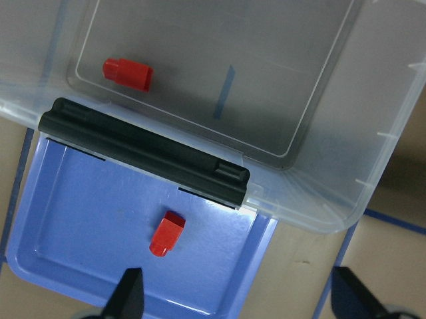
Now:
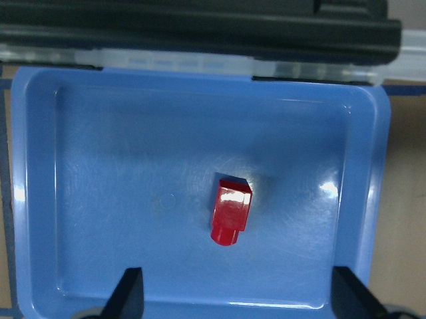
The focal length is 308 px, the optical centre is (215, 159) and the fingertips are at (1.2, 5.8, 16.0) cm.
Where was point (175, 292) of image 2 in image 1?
[115, 275]
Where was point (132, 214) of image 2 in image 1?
[101, 216]
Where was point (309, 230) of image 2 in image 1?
[216, 261]
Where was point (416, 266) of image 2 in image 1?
[280, 306]
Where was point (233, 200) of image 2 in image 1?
[169, 229]
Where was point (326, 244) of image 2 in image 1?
[225, 274]
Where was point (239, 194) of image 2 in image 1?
[174, 226]
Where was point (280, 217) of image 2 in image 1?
[200, 247]
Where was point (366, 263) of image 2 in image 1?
[243, 294]
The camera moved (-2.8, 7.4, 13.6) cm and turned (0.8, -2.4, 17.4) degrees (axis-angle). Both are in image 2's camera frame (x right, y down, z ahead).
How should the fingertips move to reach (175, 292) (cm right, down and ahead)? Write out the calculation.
Match in image 1: (115, 275)
Lens distortion: small
Without the rotation = (115, 275) rotated by (-0.8, 2.4, -17.4) degrees = (168, 301)
Shift in y = 301 - 292 = 9 px, too small to triangulate
Estimated depth: about 31.9 cm
Right of the camera = (x - centre x) * depth / focal length = (175 - 215) * 31.9 / 308 = -4.1 cm
Down from the camera = (y - centre y) * depth / focal length = (292 - 159) * 31.9 / 308 = 13.8 cm
From the fingertips = (right, down, depth) - fingertips = (-4.1, 13.8, 31.9) - (1.2, 5.8, 16.0) = (-5.3, 8.0, 15.9) cm
Is that point where the fingertips would close? no
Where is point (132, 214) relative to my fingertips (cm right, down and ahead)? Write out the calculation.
Match in image 1: (101, 216)
Lens distortion: small
Without the rotation = (101, 216) rotated by (-0.8, 2.4, -17.4) degrees = (137, 249)
Shift in y = 249 - 214 = 35 px
Pixels from centre = 249 - 159 = 90 px
Depth = (focal length * move down - pixels from centre * move ahead) / shift = (308 * 7.4 - 90 * 13.6) / 35 = (2279.2 - 1224) / 35 = 1055.2 / 35 = 30.1 cm
Right of the camera = (x - centre x) * depth / focal length = (132 - 215) * 30.1 / 308 = -8.1 cm
Down from the camera = (y - centre y) * depth / focal length = (214 - 159) * 30.1 / 308 = 5.4 cm
From the fingertips = (right, down, depth) - fingertips = (-8.1, 5.4, 30.1) - (1.2, 5.8, 16.0) = (-9.3, -0.4, 14.1) cm
Is that point where the fingertips would close? no
